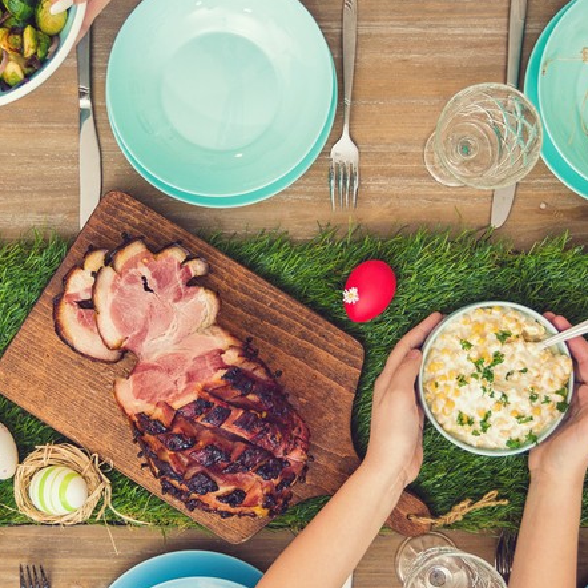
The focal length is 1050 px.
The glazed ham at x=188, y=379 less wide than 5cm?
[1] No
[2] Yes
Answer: 1
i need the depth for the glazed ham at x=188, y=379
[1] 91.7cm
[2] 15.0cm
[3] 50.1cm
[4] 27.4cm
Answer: 1
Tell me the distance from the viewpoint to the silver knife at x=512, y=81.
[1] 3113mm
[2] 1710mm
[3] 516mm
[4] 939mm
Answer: 4
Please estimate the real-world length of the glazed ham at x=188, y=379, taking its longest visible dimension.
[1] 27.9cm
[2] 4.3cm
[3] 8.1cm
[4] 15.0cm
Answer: 1
